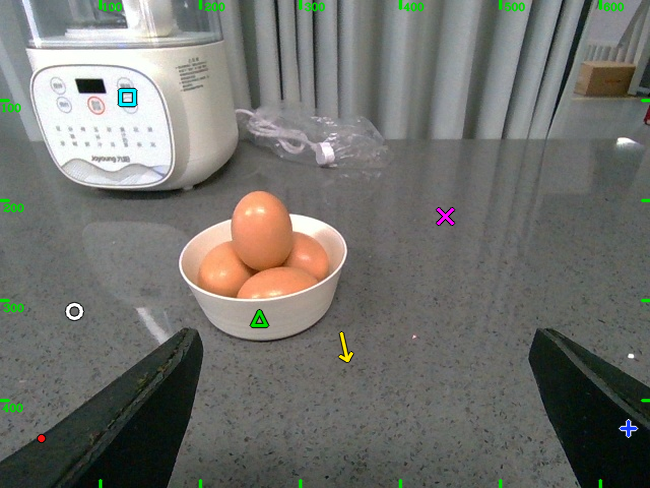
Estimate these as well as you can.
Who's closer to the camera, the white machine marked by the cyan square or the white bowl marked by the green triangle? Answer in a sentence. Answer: The white machine marked by the cyan square and the white bowl marked by the green triangle differ in depth, and the closer of them is the white bowl.
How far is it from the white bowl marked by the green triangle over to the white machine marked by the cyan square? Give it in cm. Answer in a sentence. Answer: Going straight from the white bowl marked by the green triangle to the white machine marked by the cyan square covers 29.6 cm.
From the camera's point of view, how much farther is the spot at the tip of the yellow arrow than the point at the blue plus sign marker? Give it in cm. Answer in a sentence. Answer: The spot at the tip of the yellow arrow is farther from the camera than the point at the blue plus sign marker by 18.6 cm.
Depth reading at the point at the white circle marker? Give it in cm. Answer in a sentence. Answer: The estimated depth of the point at the white circle marker from the camera is 30.0 cm.
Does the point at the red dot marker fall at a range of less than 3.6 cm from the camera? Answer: No.
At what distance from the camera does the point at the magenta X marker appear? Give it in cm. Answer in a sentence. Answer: The camera sees the point at the magenta X marker at a depth of 43.7 cm.
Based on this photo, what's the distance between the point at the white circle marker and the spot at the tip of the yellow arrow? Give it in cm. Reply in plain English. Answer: Straight-line distance, the point at the white circle marker to the spot at the tip of the yellow arrow: 20.8 cm.
